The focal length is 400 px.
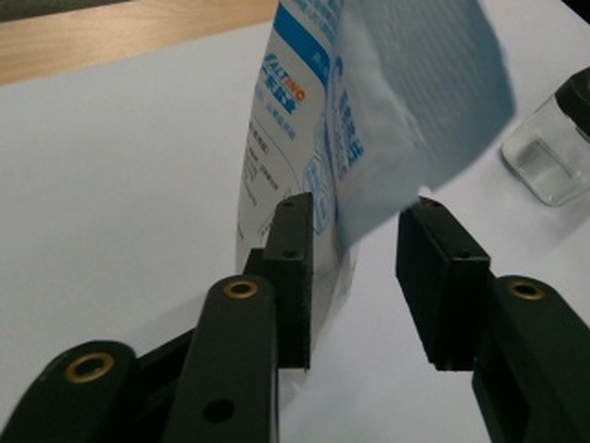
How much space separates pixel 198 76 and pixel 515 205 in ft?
0.87

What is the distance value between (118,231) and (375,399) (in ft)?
0.55

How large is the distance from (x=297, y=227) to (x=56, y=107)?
0.24 metres

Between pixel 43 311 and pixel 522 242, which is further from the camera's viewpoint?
pixel 522 242

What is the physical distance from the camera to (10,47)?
0.966 feet

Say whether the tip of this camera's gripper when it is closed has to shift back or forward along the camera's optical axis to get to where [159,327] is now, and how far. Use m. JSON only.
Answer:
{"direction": "forward", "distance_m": 0.098}

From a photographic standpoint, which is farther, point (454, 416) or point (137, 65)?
point (137, 65)

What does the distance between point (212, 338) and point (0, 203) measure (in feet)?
0.71

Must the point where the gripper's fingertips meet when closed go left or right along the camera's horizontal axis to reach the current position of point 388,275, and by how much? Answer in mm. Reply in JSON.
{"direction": "right", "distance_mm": 44}

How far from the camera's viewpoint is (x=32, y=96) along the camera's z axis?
25.9cm

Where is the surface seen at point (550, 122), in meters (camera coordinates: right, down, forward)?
(0.188, -0.073, 0.283)

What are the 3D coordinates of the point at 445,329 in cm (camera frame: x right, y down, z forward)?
(3.0, 2.2, 7.9)

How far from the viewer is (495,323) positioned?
0.07m

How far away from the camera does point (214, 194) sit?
0.832 ft

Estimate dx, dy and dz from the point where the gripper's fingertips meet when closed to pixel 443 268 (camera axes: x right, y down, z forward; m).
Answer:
(0.013, 0.007, -0.034)

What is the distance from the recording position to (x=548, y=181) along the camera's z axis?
0.30 m

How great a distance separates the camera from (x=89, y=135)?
25.4 cm

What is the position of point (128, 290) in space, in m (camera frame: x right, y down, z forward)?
(-0.087, 0.036, 0.214)

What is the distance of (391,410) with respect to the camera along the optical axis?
8.35 inches

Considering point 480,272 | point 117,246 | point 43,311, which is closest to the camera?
point 480,272

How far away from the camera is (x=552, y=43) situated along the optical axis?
45.8 cm

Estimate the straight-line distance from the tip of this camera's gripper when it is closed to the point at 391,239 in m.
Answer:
0.17

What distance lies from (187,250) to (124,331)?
5.3cm

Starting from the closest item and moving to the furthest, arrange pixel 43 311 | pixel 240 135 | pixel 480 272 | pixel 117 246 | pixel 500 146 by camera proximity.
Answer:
pixel 480 272 → pixel 43 311 → pixel 117 246 → pixel 240 135 → pixel 500 146

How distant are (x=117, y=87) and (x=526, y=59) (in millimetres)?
413

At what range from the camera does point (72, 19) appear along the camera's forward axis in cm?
32.4

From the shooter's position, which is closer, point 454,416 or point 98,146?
point 454,416
